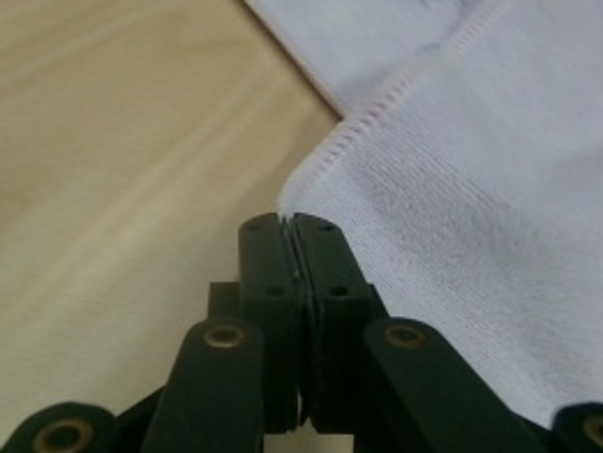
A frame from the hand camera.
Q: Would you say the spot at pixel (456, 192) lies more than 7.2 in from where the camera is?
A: no
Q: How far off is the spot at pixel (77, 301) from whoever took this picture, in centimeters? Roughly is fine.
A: 10 cm
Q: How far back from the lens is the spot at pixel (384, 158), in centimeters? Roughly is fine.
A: 14 cm
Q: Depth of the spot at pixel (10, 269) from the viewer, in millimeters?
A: 95 mm
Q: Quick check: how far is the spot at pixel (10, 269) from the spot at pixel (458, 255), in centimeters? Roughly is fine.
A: 11 cm
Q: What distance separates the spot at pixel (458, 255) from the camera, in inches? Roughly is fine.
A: 5 in
